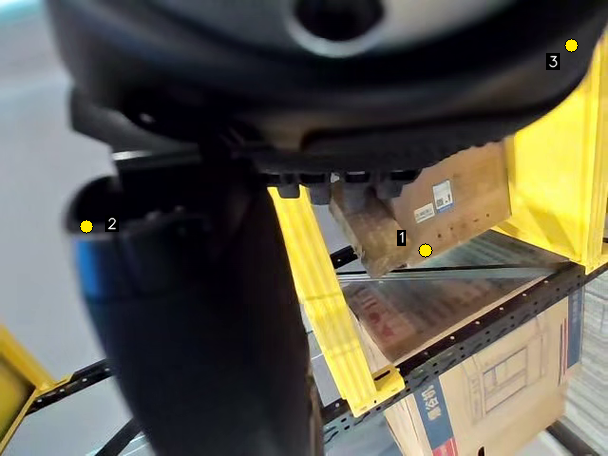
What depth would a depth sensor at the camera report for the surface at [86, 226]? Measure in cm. 4.1 centimetres.
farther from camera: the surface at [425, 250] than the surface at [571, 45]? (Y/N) Y.
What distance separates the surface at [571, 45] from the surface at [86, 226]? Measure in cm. 8.0 centimetres.
